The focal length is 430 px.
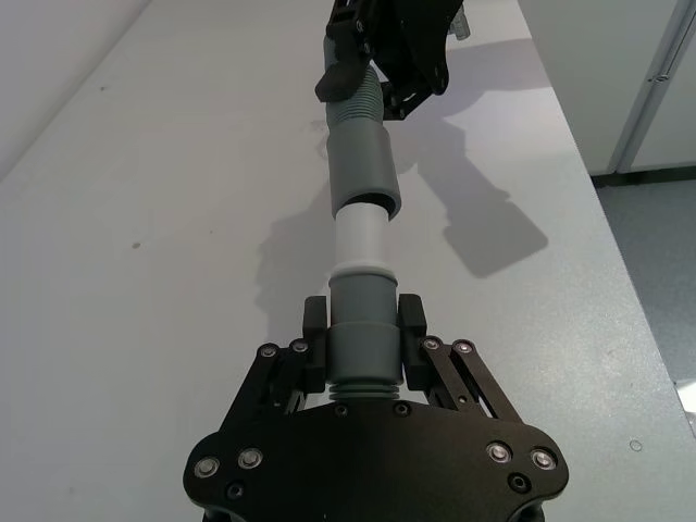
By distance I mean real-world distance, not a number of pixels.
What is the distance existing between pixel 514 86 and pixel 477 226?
16.1 centimetres

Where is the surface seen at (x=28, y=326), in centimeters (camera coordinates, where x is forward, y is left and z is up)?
(24.1, 18.1, -3.7)

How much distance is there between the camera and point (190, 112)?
363 millimetres

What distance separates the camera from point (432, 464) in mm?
102

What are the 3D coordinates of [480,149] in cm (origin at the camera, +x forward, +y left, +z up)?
(30.3, -9.4, 8.0)

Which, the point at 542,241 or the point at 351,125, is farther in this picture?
the point at 542,241

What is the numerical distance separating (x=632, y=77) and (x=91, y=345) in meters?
1.219

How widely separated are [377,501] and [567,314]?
16.6 cm

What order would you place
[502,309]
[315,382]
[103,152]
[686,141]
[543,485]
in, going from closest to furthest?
1. [543,485]
2. [315,382]
3. [502,309]
4. [103,152]
5. [686,141]

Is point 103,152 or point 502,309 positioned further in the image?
point 103,152

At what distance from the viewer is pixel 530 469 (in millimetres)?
101

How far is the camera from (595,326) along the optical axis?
21.3cm

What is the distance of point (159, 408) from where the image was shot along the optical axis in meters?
0.205

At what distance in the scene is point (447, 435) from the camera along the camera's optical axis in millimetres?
109

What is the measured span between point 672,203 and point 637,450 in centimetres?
133.7

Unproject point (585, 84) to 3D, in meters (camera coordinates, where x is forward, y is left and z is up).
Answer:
(1.011, -0.569, 0.425)

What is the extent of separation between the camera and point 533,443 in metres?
0.107

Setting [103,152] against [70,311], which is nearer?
[70,311]

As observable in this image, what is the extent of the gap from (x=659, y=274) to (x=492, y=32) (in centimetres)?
96.7

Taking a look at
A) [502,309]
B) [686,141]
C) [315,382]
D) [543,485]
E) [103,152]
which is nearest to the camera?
[543,485]

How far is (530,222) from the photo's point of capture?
0.848ft

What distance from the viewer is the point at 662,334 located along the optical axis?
97.8 centimetres

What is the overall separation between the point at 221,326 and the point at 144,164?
6.69 inches
